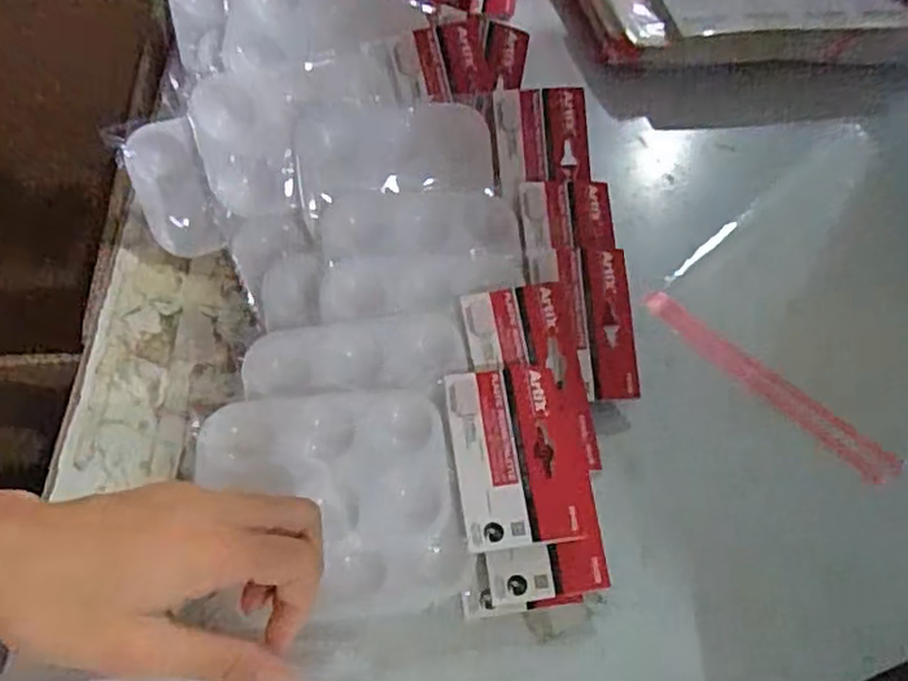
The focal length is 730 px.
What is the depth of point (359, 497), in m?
0.380
